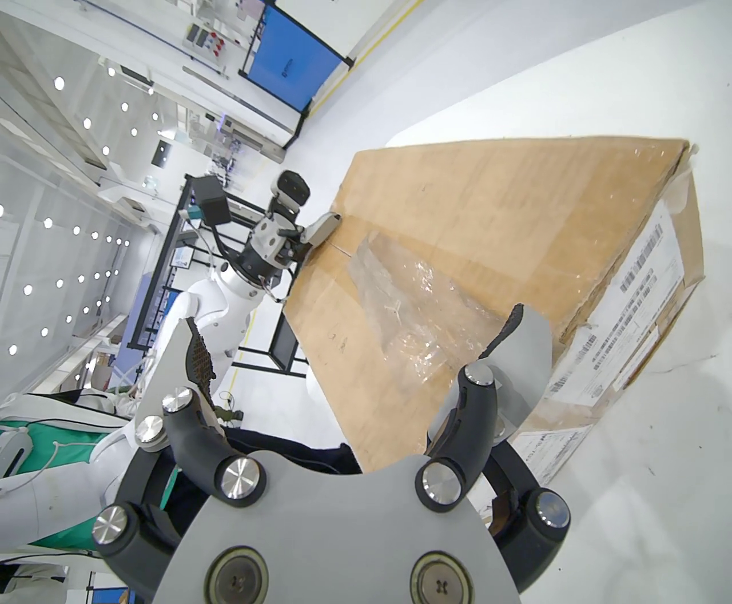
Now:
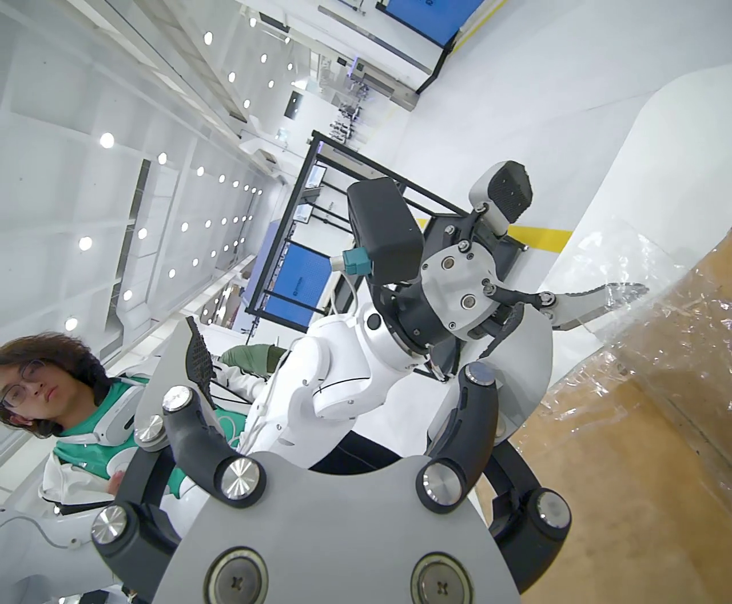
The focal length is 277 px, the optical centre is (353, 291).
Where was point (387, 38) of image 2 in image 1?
[254, 98]
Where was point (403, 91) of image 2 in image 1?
[271, 146]
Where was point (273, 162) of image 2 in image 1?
[141, 210]
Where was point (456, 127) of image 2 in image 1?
[322, 175]
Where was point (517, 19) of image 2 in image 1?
[358, 92]
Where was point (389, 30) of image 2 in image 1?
[255, 91]
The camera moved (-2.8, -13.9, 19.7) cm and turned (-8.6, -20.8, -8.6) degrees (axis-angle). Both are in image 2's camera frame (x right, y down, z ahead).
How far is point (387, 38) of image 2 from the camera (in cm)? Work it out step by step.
Same point in image 1: (254, 98)
Lens distortion: too large to triangulate
Depth ~ 336.3 cm
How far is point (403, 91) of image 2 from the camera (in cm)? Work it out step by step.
Same point in image 1: (271, 146)
Lens distortion: too large to triangulate
Depth ~ 389.1 cm
